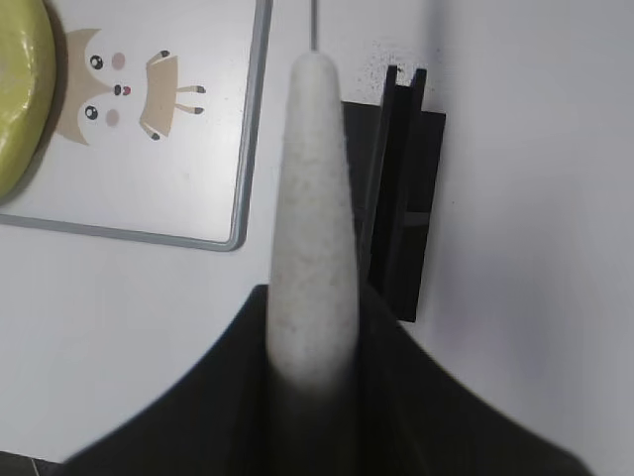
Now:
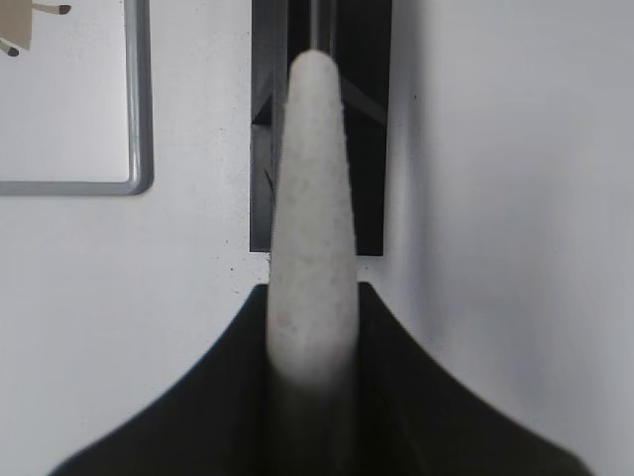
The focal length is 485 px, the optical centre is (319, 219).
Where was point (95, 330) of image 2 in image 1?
[185, 351]
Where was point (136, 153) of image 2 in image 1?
[236, 220]
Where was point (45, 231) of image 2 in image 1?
[158, 270]
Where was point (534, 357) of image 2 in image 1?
[527, 415]
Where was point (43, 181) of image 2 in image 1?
[163, 234]
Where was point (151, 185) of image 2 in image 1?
[242, 244]
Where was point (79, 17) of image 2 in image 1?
[208, 117]
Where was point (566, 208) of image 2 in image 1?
[562, 301]
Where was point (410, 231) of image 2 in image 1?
[438, 304]
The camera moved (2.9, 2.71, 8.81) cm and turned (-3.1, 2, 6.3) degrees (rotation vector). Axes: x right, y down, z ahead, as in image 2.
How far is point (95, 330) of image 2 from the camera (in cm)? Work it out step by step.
Match in image 1: (185, 351)
Lens distortion: small
With the camera's turn undone = (185, 351) rotated by (3.1, -2, -6.3) degrees = (183, 339)
Shift in x = 183 − 95 = 88 px
Pixels from centre = 183 − 319 = -136 px
Depth = (focal length × move right − pixels from centre × move ahead) / shift = (485 × 2.9 − (-136) × 8.81) / 88 = (1406.5 − (-1198.16)) / 88 = 2604.66 / 88 = 29.6 cm
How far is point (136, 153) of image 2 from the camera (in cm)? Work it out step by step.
Match in image 1: (236, 220)
Lens distortion: small
With the camera's turn undone = (236, 220) rotated by (3.1, -2, -6.3) degrees = (218, 204)
Shift in x = 218 − 136 = 82 px
Pixels from centre = 218 − 319 = -101 px
Depth = (focal length × move right − pixels from centre × move ahead) / shift = (485 × 2.9 − (-101) × 8.81) / 82 = (1406.5 − (-889.81)) / 82 = 2296.31 / 82 = 28.0 cm
